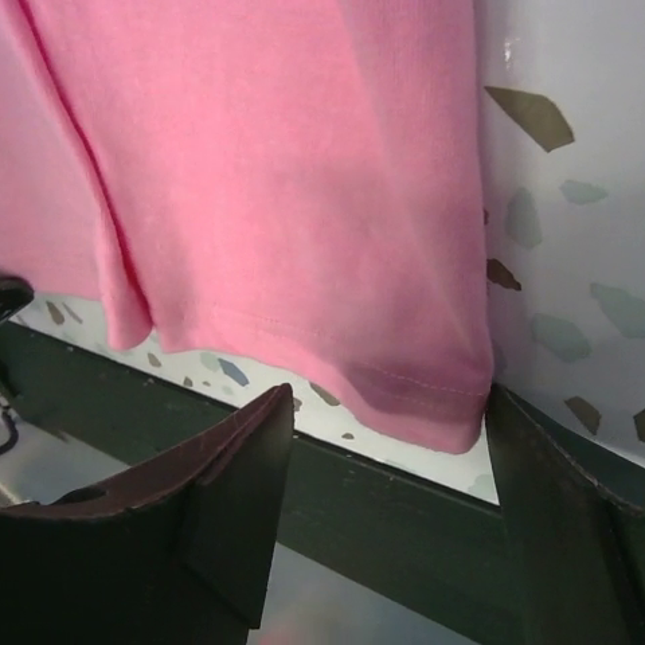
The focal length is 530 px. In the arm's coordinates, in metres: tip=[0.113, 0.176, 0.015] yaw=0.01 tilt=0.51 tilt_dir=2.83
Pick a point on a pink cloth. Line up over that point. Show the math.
Pink cloth: at (245, 174)
Spot straight below the gripper: (393, 389)
Error right in the image ≈ -0.045 m
Error up in the image ≈ 0.053 m
Image right, in the arm's axes = (cos(yaw), sin(yaw)) = (cos(0.01), sin(0.01)) = (1.000, 0.010)
Image up, in the arm's axes = (-sin(yaw), cos(yaw)) = (-0.010, 1.000)
Move = error right × image right + error up × image up = -0.045 × (1.000, 0.010) + 0.053 × (-0.010, 1.000) = (-0.046, 0.053) m
Goal = tip + move = (0.113, 0.176) + (-0.046, 0.053) = (0.067, 0.229) m
Length of the move = √((-0.046)² + 0.053²) = 0.070 m
Lined up before the move (within 0.02 m)? 0.070 ≥ 0.02, so no
